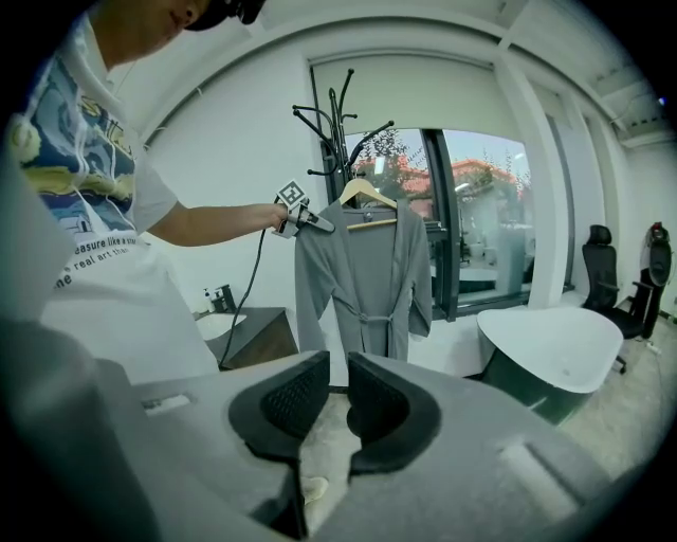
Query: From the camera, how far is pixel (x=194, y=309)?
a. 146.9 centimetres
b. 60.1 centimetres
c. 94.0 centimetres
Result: c.
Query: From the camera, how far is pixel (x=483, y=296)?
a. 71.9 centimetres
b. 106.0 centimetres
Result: b.
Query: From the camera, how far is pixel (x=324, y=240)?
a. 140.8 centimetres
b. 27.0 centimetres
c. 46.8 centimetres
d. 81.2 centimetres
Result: c.
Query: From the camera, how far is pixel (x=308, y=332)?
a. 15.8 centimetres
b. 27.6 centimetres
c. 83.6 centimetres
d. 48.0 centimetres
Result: d.
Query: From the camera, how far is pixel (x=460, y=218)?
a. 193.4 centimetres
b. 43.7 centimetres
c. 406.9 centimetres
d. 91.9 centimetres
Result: d.
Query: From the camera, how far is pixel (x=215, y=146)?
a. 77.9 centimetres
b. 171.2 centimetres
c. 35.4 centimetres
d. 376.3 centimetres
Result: a.
